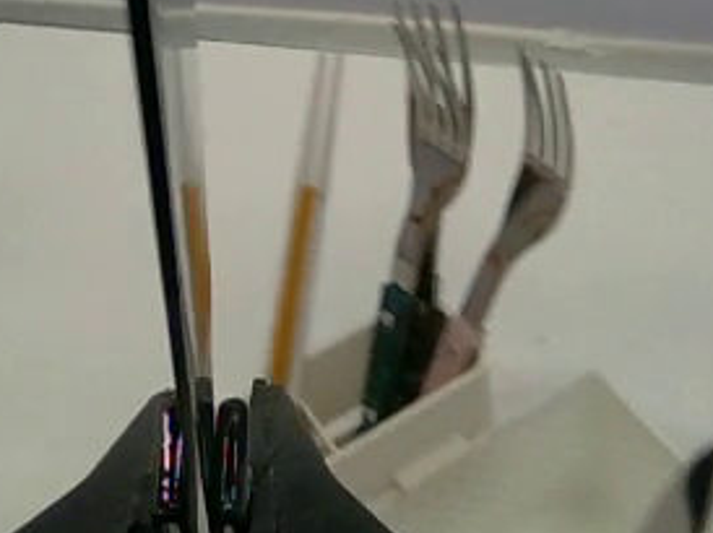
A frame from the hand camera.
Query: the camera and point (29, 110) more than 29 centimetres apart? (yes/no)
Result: Yes.
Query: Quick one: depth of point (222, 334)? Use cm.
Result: ~55.3 centimetres.
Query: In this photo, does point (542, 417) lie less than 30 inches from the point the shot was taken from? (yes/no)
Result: Yes.
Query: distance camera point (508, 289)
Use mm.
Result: ~540 millimetres.
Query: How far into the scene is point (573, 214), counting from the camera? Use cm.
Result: ~56.4 centimetres.
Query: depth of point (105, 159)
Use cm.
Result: ~65.3 centimetres.
